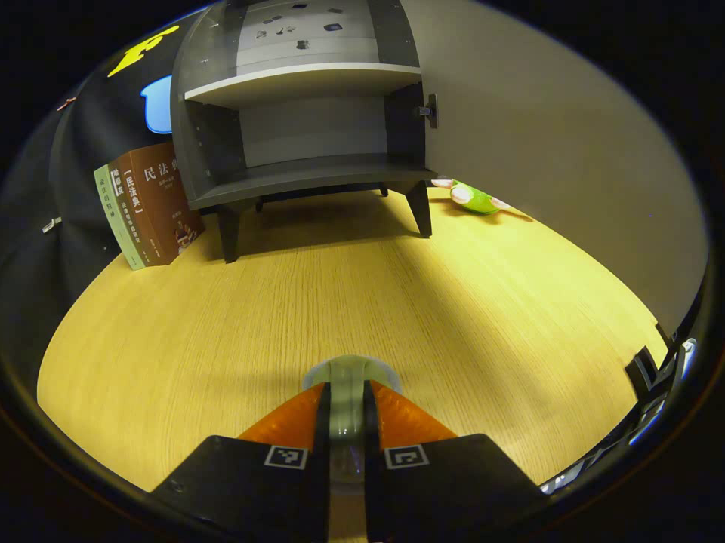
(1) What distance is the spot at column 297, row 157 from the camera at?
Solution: The camera sees the spot at column 297, row 157 at a depth of 50.4 centimeters.
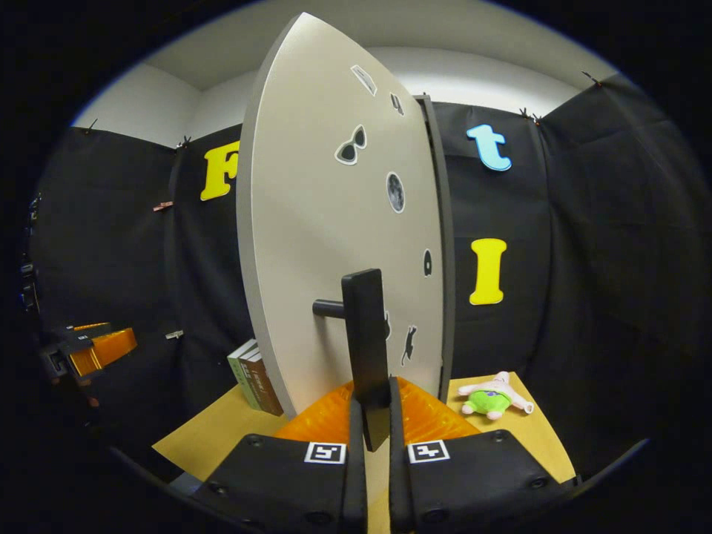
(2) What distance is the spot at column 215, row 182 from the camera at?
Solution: The camera sees the spot at column 215, row 182 at a depth of 94.5 centimeters.
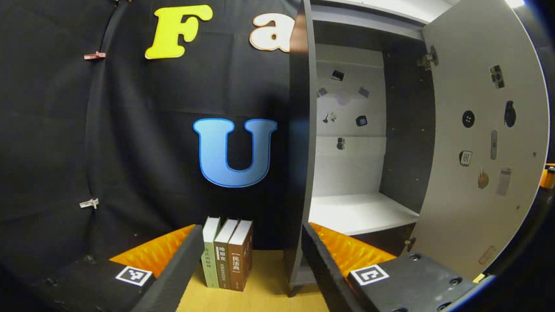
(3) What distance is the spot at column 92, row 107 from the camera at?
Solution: The camera sees the spot at column 92, row 107 at a depth of 60.4 centimeters.
